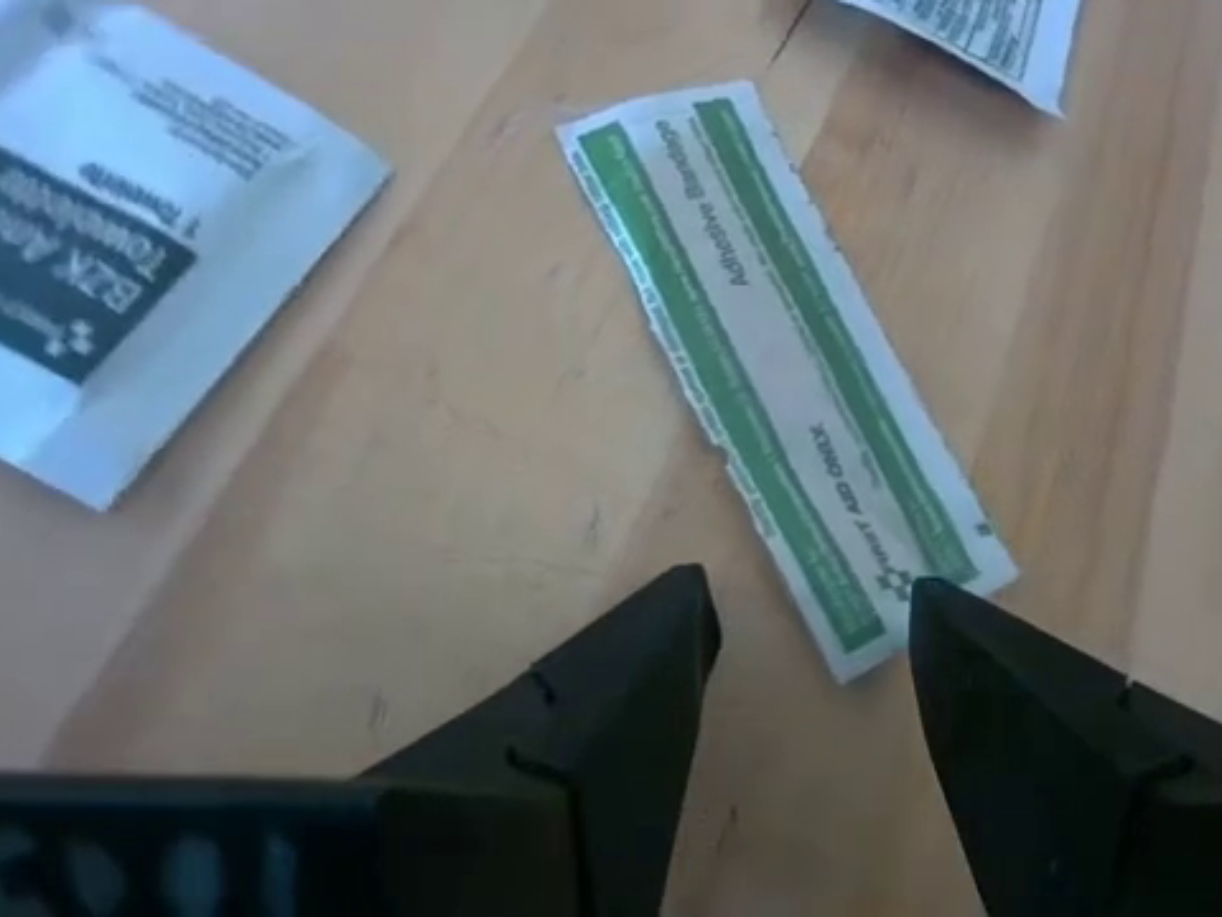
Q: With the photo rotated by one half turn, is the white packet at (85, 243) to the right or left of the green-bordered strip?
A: Right.
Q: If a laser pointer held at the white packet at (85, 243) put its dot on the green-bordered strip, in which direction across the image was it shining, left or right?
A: Right.
